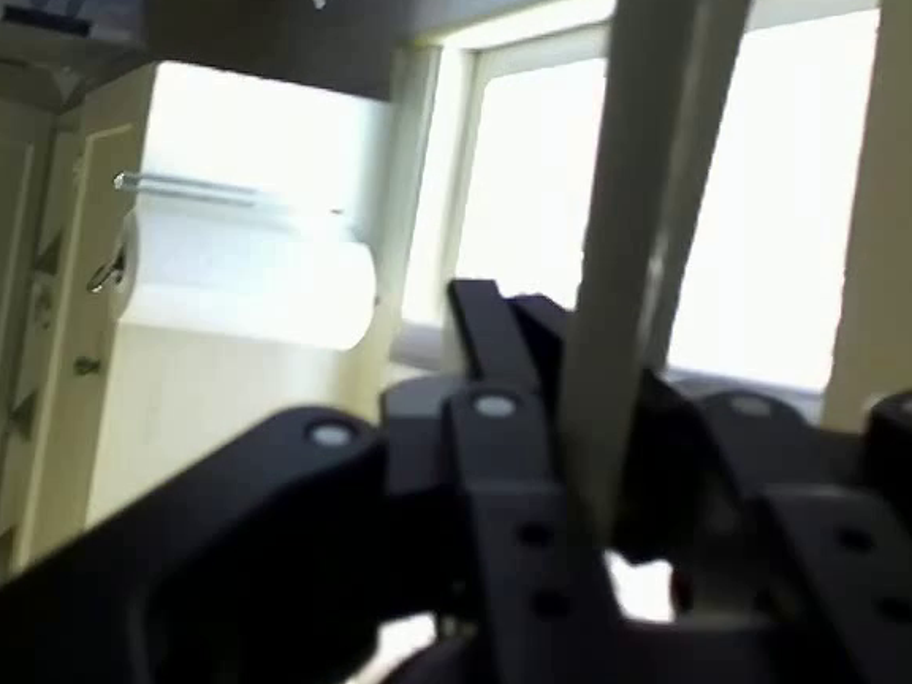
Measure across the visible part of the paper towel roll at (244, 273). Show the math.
Actual span ≈ 14.5 cm
Endpoints: (237, 336), (252, 213)
Span in pixels = √((252 - 237)² + (336 - 213)²) = 124 px
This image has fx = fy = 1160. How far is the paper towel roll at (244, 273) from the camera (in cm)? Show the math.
Depth = focal length · actual span / span in pixels = 1160 · 14.5 / 124 = 135.6 cm
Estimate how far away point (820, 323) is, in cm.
88.6
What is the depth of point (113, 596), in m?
0.096
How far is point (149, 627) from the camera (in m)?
0.093
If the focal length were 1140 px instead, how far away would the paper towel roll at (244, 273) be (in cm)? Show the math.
Depth = focal length · actual span / span in pixels = 1140 · 14.5 / 124 = 133.3 cm
